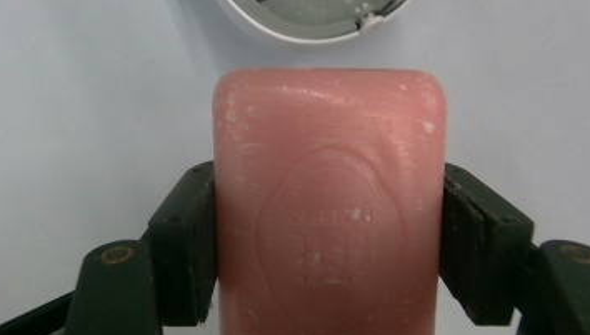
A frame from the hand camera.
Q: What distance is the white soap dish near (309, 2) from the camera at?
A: Depth: 0.17 m.
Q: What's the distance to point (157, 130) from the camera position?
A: About 0.18 m from the camera.
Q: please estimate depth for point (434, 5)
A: The depth is 0.17 m.
